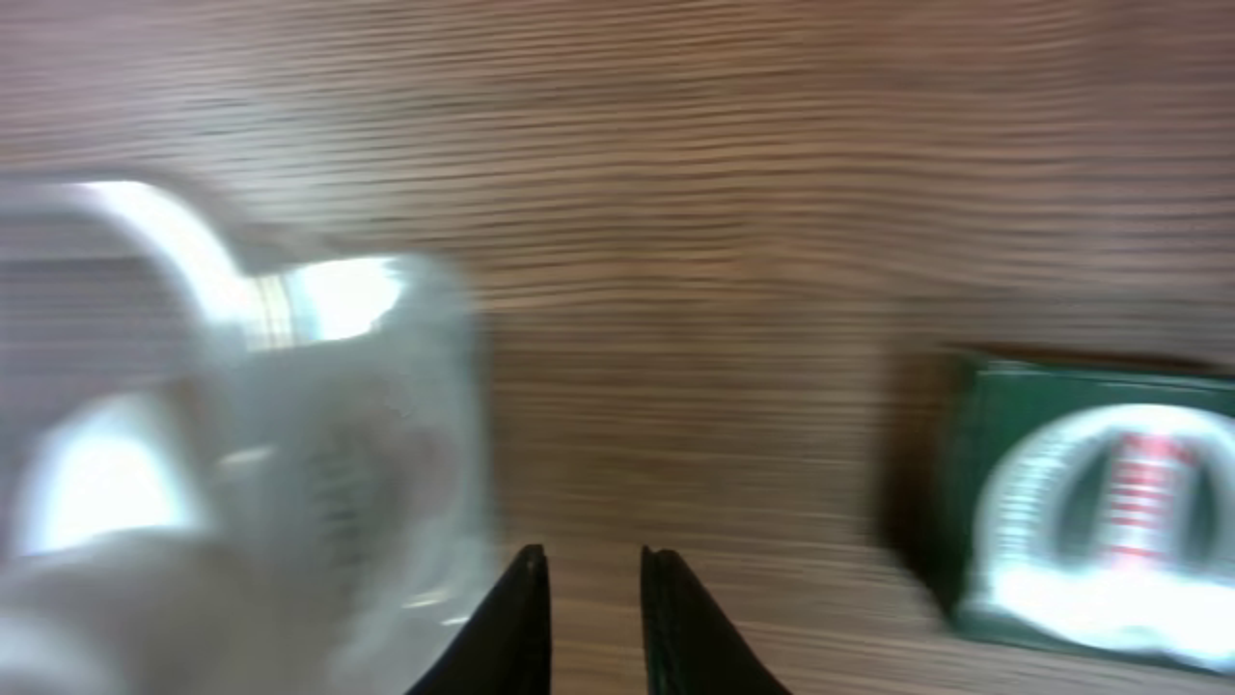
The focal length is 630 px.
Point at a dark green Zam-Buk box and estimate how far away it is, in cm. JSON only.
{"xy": [1087, 553], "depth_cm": 13.1}
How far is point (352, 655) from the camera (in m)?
0.186
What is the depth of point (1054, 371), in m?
0.128
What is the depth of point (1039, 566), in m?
0.134
